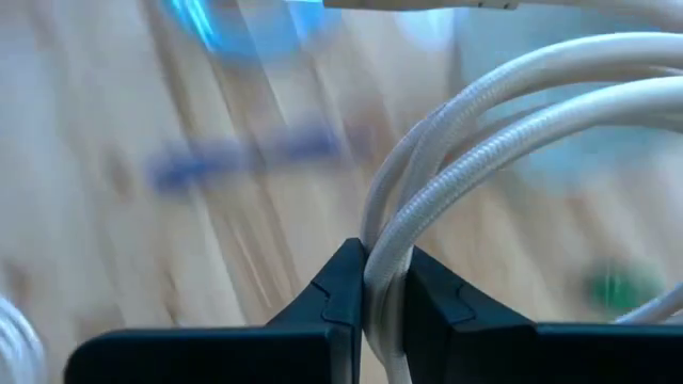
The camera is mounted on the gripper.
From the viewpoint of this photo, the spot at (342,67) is 32.9 cm away.
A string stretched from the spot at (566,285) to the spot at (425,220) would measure 26.0 cm.
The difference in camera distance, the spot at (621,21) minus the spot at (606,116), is 25.1 cm.
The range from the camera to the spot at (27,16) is 36.9 cm.
